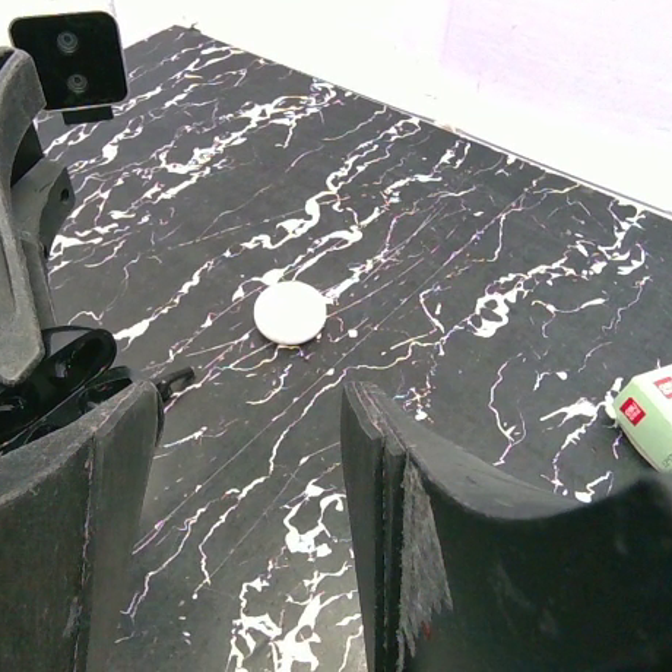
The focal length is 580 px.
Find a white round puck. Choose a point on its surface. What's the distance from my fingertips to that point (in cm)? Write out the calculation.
Where the fingertips would meet: at (247, 391), depth ≈ 14.9 cm
White round puck: at (288, 307), depth ≈ 39.5 cm
Ahead = object depth - fingertip depth = 39.5 - 14.9 = 24.6 cm
Right of the fingertips ≈ 1.5 cm
Down from the fingertips ≈ -3.0 cm
Total distance = sqrt(ahead^2 + right^2 + down^2) = sqrt(24.6^2 + 1.5^2 + (-3.0)^2) = 24.8 cm
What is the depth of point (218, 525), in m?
0.316
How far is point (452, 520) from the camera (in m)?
0.062
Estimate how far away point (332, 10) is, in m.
0.608
